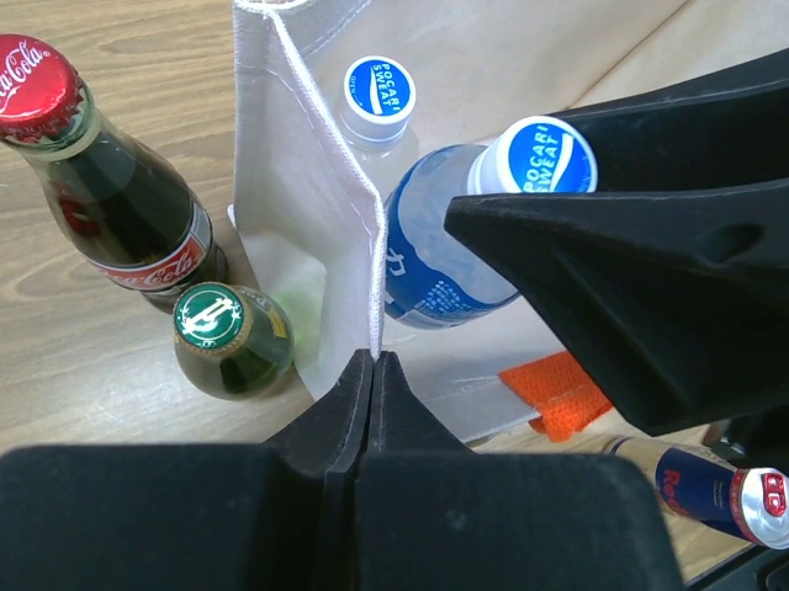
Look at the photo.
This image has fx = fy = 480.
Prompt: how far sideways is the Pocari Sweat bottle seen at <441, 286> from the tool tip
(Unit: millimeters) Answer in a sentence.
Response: The sideways correction needed to align the end effector with the Pocari Sweat bottle seen at <441, 286> is 21mm right.

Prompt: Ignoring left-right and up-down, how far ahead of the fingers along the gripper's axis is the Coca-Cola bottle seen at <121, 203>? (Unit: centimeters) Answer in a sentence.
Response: The fingertips would come level with the Coca-Cola bottle seen at <121, 203> after a forward move of 6.1cm.

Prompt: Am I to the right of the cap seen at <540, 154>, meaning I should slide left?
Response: Nope

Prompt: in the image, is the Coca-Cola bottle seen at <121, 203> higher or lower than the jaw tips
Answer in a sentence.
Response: In the image, the Coca-Cola bottle seen at <121, 203> appears higher than the jaw tips.

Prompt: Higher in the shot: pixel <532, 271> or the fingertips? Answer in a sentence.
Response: Pixel <532, 271> is higher in the shot.

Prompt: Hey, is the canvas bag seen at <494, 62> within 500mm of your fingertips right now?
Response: Yep

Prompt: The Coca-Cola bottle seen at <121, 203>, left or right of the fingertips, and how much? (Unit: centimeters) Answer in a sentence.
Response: The lateral shift required before the jaws line up with the Coca-Cola bottle seen at <121, 203> is 9.6cm left.

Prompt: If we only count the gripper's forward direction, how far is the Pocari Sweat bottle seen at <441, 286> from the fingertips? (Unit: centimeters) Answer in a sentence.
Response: Counting only the direction the gripper points, the Pocari Sweat bottle seen at <441, 286> is ahead of the jaw tips by 2.7cm.

